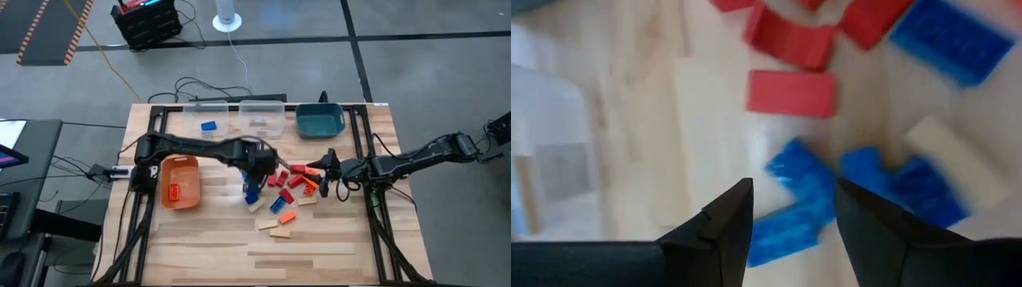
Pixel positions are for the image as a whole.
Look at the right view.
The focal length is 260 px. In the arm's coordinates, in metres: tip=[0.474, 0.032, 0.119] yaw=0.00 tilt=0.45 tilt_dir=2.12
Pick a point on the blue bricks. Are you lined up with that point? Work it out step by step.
Blue bricks: pixel (808, 198)
Where the gripper would land: (811, 175)
Gap right in the picture ≈ -0.002 m
Gap up in the picture ≈ -0.018 m
Picture right, in the arm's axes = (cos(yaw), sin(yaw)) = (cos(0.00), sin(0.00)) = (1.000, 0.000)
Picture up, in the arm's axes = (-sin(yaw), cos(yaw)) = (0.000, 1.000)
Move = gap right × picture right + gap up × picture up = -0.002 × (1.000, 0.000) + (-0.018) × (0.000, 1.000) = (-0.002, -0.018) m
New position = tip + move = (0.474, 0.032) + (-0.002, -0.018) = (0.472, 0.014) m
Length of the move = √((-0.002)² + (-0.018)²) = 0.018 m
Lined up (within 0.02 m)? 0.018 < 0.02, so yes
